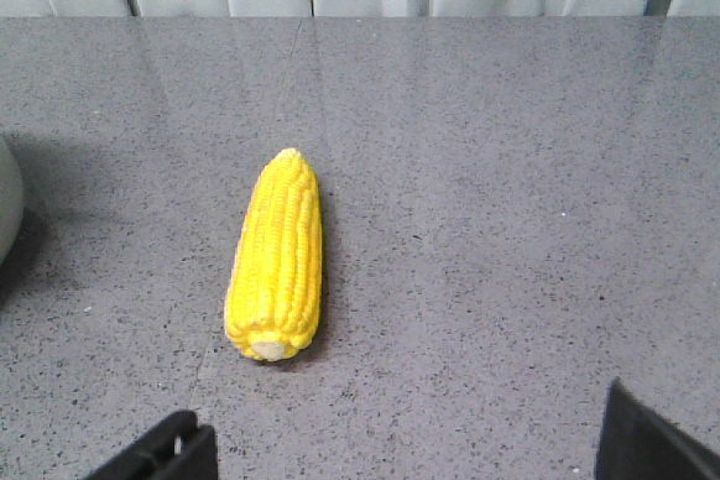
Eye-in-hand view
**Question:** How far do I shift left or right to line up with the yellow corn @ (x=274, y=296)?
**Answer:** 0.067 metres to the left

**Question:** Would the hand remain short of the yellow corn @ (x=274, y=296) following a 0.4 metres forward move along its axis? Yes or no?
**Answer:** No

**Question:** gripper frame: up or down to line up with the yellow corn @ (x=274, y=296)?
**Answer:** Down

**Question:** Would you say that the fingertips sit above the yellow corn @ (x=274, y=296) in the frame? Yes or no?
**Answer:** No

